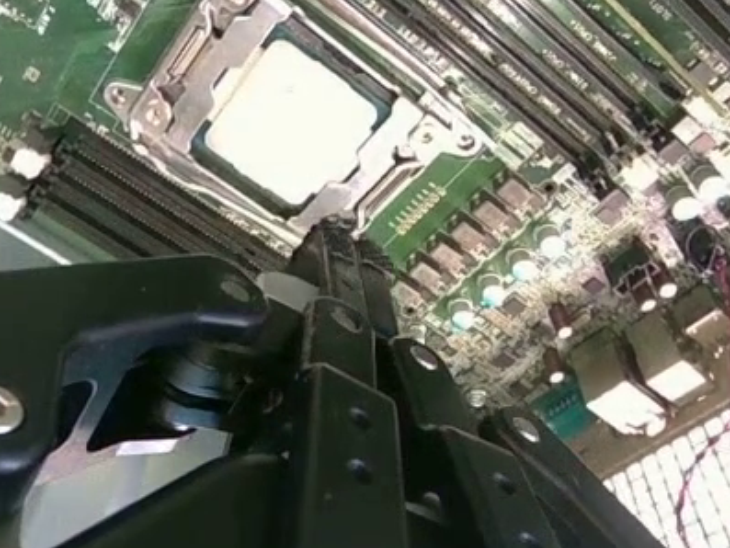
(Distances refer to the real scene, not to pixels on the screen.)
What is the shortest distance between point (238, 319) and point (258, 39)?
127 mm

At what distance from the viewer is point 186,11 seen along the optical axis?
0.209 meters

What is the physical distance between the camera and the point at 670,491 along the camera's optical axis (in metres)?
0.247

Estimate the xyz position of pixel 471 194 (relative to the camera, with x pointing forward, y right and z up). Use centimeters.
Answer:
(24.3, 3.4, 2.6)

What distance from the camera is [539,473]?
0.109 metres

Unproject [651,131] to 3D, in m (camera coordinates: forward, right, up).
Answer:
(0.214, 0.080, 0.040)

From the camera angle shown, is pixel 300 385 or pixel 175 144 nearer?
pixel 300 385

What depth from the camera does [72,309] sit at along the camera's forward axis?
8.5 cm

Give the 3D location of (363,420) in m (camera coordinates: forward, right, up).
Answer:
(0.092, 0.000, -0.018)

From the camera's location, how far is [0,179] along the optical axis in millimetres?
223

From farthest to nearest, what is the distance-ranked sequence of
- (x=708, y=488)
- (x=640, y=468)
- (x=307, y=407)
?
(x=640, y=468) → (x=708, y=488) → (x=307, y=407)

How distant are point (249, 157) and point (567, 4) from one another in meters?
0.100

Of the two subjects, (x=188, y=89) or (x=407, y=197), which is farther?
(x=407, y=197)

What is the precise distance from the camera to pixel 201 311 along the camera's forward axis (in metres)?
0.099

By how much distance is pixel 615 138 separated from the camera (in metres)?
0.223

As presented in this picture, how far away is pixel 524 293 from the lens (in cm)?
26.7

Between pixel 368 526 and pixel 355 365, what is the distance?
37 millimetres

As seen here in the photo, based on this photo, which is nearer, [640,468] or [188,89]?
[188,89]

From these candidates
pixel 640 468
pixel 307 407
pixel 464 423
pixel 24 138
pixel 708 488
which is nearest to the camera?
pixel 307 407

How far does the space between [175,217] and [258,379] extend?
0.152 m

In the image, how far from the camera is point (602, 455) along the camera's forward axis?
275 millimetres

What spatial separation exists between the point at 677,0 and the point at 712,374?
124 mm

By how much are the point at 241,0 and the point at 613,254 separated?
0.482ft
